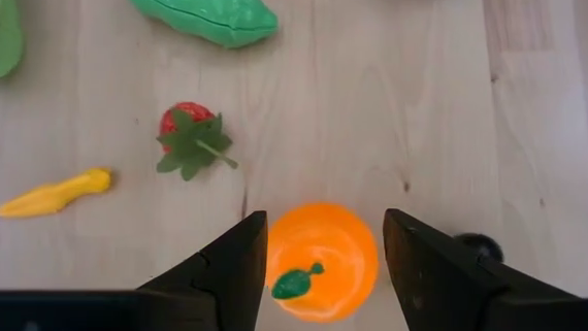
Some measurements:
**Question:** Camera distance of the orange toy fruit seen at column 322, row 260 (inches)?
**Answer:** 5 inches

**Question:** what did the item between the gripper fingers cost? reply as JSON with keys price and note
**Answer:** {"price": null, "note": "can't tell price from a photo"}

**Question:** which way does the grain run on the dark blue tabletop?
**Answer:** tabletop is pale wood, not dark blue; grain runs roughly up-down in the image

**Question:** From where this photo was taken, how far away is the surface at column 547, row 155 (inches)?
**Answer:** 7 inches

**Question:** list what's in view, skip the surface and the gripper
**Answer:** strawberry, round orange piece with green leaf shape, yellow elongated item, green items, small black round item

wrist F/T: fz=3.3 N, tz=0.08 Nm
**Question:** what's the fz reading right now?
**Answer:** 3.3 N

